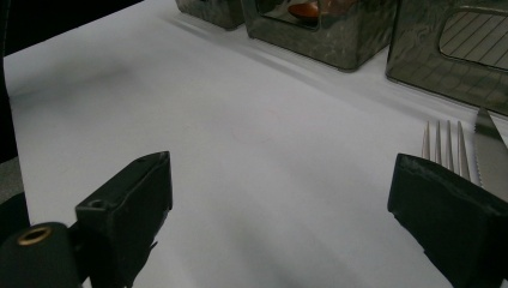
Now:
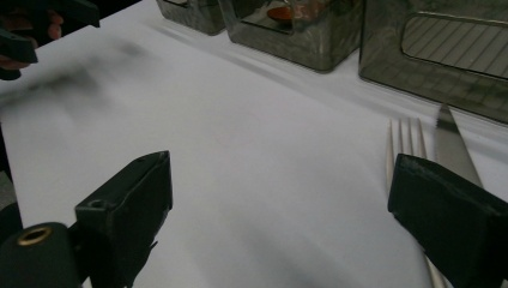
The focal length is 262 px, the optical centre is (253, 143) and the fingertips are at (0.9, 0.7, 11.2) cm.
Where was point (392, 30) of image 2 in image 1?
[427, 27]
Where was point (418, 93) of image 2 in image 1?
[452, 95]
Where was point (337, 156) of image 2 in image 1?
[363, 159]
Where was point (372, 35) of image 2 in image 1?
[403, 32]
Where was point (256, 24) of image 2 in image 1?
[279, 19]
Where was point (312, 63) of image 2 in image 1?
[335, 61]
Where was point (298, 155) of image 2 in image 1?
[320, 156]
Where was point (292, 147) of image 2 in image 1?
[314, 147]
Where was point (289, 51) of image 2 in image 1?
[311, 48]
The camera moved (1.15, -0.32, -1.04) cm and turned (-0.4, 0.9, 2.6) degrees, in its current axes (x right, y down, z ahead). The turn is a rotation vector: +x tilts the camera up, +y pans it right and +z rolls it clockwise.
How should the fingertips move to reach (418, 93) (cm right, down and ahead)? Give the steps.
Same point in image 1: (452, 95)
Lens distortion: small
Without the rotation = (452, 95) rotated by (0.4, -0.9, -2.6) degrees = (443, 85)
Shift in x = 443 - 418 = 25 px
Pixels from centre = 443 - 253 = 190 px
Depth = (focal length × move right - pixels from centre × move ahead) / shift = (262 × 1.15 - 190 × (-1.04)) / 25 = (301.3 - (-197.6)) / 25 = 498.9 / 25 = 20.0 cm
Right of the camera = (x - centre x) × depth / focal length = (418 - 253) × 20.0 / 262 = 12.6 cm
Down from the camera = (y - centre y) × depth / focal length = (93 - 143) × 20.0 / 262 = -3.8 cm
Offset = (right, down, depth) - fingertips = (12.6, -3.8, 20.0) - (0.9, 0.7, 11.2) = (11.7, -4.5, 8.8) cm
Is that point where the fingertips would close? no
